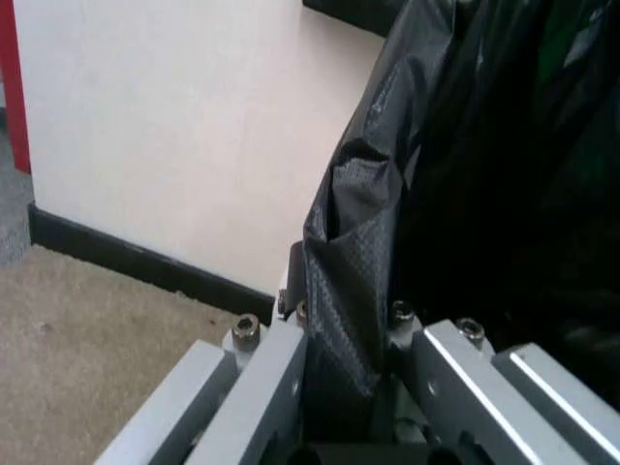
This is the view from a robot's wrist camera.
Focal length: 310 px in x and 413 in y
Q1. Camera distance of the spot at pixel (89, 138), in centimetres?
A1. Approximately 49.5 centimetres.

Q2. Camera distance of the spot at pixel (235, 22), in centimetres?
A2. Approximately 42.0 centimetres.

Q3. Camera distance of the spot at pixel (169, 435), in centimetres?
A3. Approximately 6.1 centimetres.

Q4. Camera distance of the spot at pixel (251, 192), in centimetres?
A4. Approximately 50.7 centimetres.

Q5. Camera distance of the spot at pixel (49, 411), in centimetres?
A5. Approximately 38.5 centimetres.

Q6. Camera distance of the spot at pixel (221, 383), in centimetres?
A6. Approximately 7.8 centimetres.

